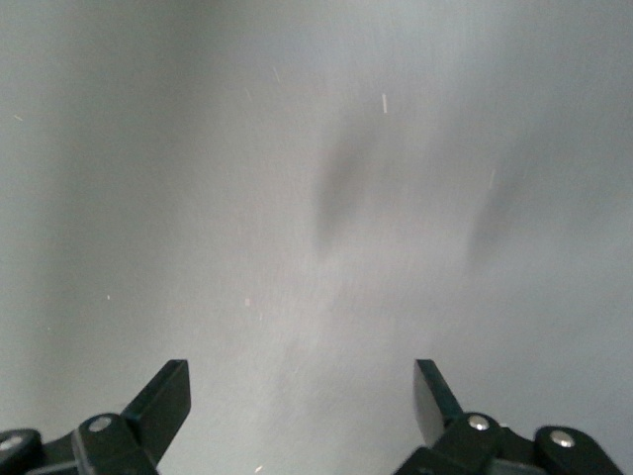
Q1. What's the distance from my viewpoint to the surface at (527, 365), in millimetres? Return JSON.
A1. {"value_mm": 221}

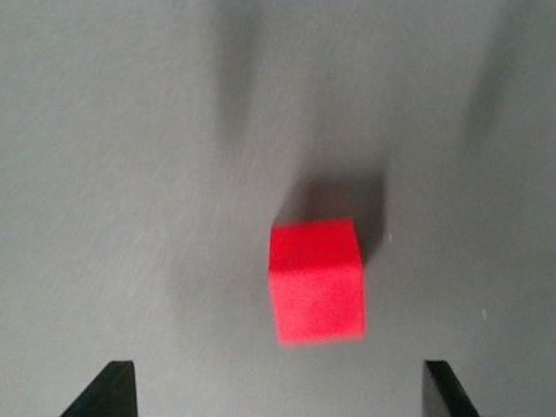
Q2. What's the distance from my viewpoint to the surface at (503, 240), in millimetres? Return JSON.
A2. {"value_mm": 204}

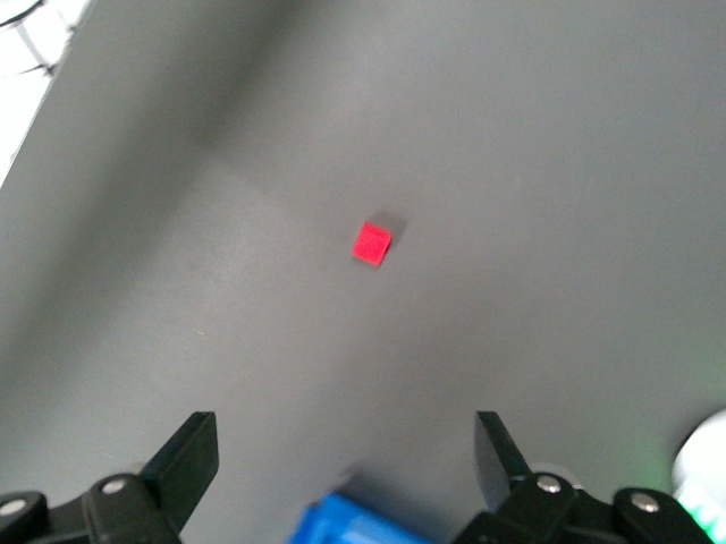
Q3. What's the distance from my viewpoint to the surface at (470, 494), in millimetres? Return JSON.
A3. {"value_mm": 640}

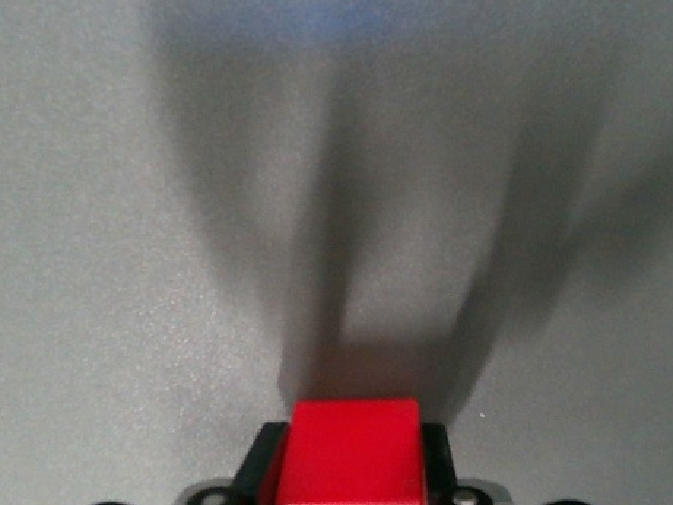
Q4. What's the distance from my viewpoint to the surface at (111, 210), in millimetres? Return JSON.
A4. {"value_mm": 133}

